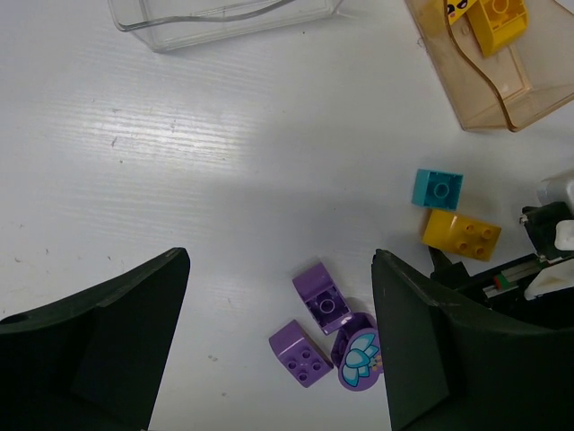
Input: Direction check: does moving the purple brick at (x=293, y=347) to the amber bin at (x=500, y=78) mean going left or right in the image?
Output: right
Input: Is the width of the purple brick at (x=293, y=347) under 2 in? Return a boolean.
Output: True
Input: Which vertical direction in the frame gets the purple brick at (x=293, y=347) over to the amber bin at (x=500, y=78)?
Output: up
